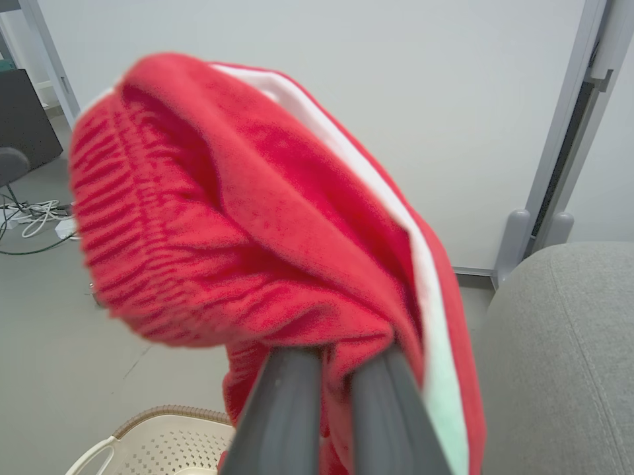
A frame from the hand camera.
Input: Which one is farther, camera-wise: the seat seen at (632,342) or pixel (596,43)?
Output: Pixel (596,43)
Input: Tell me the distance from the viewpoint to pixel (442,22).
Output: Approximately 47.2 centimetres
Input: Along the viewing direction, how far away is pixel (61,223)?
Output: Approximately 116.6 centimetres
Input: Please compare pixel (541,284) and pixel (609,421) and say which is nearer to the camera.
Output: Pixel (609,421)
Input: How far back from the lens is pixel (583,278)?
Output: Approximately 31.4 centimetres
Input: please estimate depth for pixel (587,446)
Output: Approximately 20.9 centimetres
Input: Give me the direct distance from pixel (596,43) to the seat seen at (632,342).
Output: Approximately 46.2 centimetres
